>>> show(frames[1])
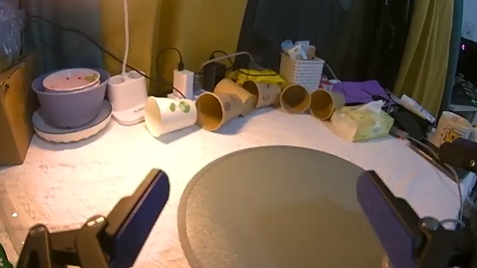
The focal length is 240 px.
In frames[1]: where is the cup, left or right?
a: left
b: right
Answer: a
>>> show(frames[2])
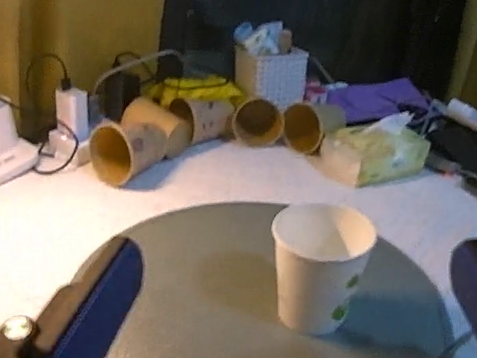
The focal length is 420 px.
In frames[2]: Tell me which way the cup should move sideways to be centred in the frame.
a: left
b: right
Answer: a
